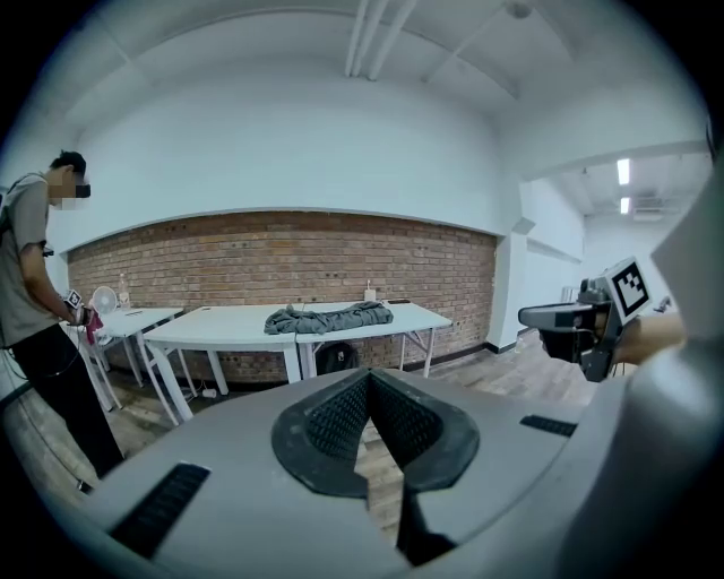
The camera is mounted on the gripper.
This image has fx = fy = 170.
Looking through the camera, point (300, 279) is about 118.9 cm away.
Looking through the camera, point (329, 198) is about 103.8 cm away.
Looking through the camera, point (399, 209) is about 118.2 cm away.
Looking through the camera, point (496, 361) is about 159.0 cm away.
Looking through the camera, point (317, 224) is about 117.2 cm away.
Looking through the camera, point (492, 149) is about 138.8 cm away.
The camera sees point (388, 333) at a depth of 76.6 cm.
